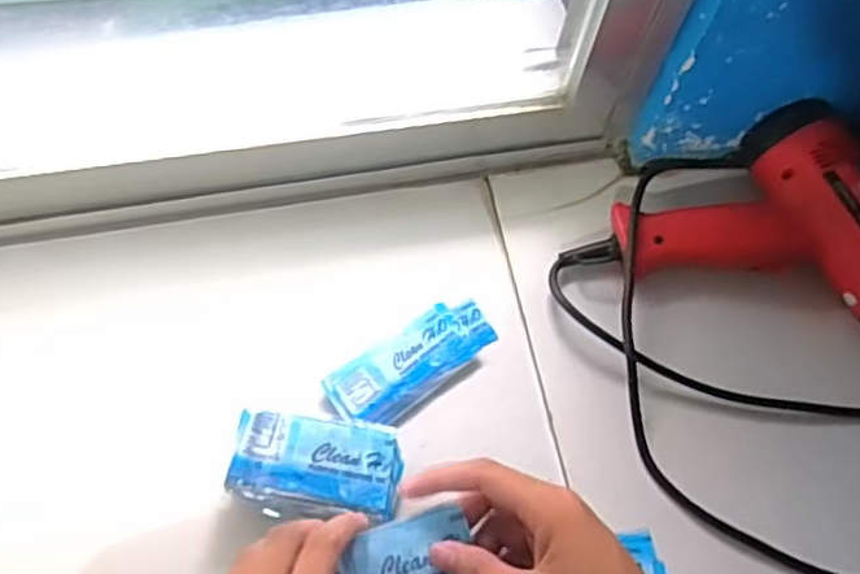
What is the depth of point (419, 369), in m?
0.554
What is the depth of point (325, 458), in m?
0.493
